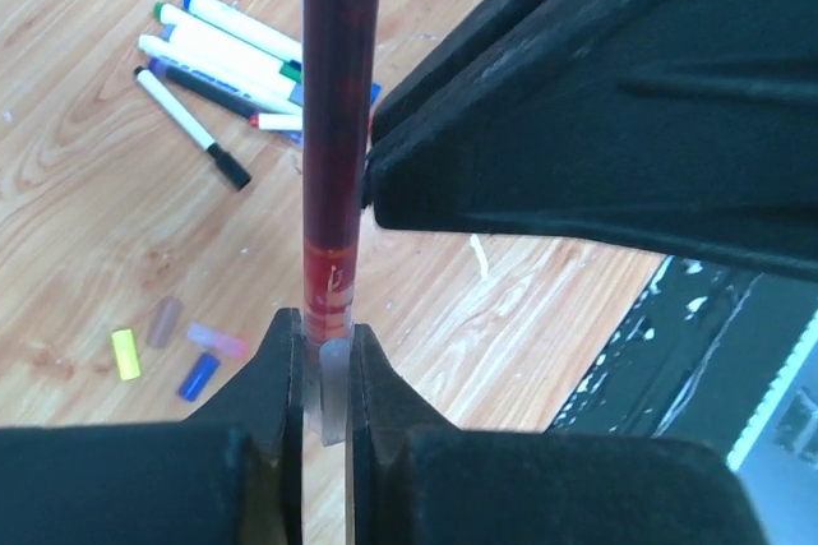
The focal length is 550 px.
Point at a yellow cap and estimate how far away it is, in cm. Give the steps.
Pixel: (123, 338)
Edges: (121, 329), (131, 378)
Apparent size = √((131 - 121)² + (378 - 329)²) = 50 px
Actual size ≈ 3.1 cm
Distance from the camera = focal length × actual size / apparent size = 550 × 3.1 / 50 = 34.1 cm
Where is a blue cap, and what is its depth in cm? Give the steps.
Pixel: (206, 366)
Edges: (185, 398), (212, 355)
Apparent size = √((212 - 185)² + (398 - 355)²) = 51 px
Actual size ≈ 3.1 cm
Distance from the camera = focal length × actual size / apparent size = 550 × 3.1 / 51 = 33.4 cm
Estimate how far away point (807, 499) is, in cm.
39.2
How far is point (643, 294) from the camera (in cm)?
39.7
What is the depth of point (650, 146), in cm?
6.3
